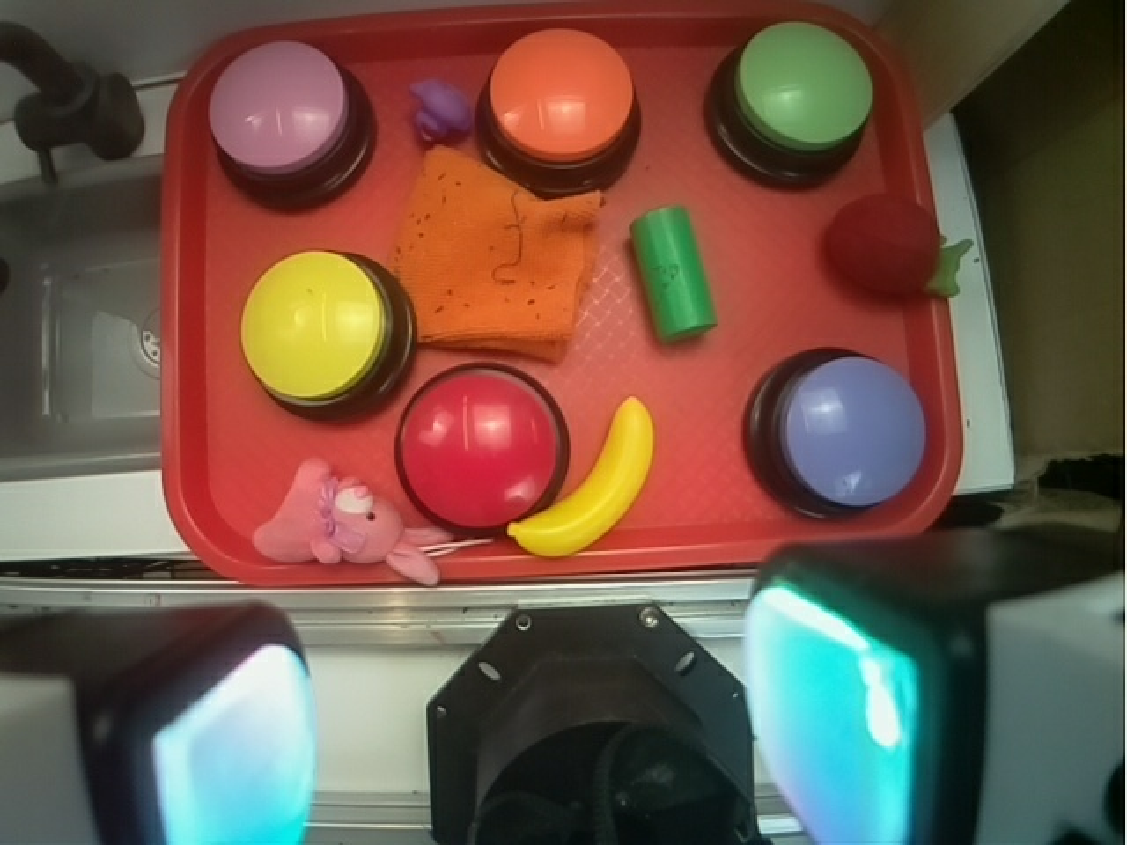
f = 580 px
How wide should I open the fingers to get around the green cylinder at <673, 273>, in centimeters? 3.0 cm
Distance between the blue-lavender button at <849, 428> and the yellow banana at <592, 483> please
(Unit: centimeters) 12.6 cm
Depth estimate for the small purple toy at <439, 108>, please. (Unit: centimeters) 29.2 cm
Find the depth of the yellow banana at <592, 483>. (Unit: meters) 0.285 m
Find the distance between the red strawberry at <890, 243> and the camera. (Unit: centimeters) 27.6 cm
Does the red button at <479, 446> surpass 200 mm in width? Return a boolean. false
